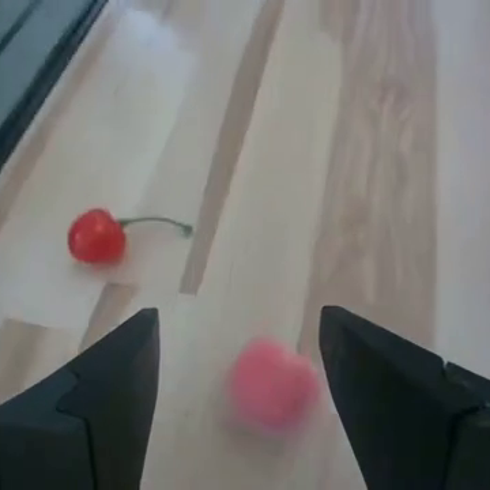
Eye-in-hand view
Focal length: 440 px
If the arm carries something sideways from the cherry at (x=95, y=236) to the pink fruit at (x=274, y=384), which direction does it move across the picture, left or right?
right
If you scanned the image starting at its left edge, which would you reach last, the pink fruit at (x=274, y=384) or the cherry at (x=95, y=236)?
the pink fruit
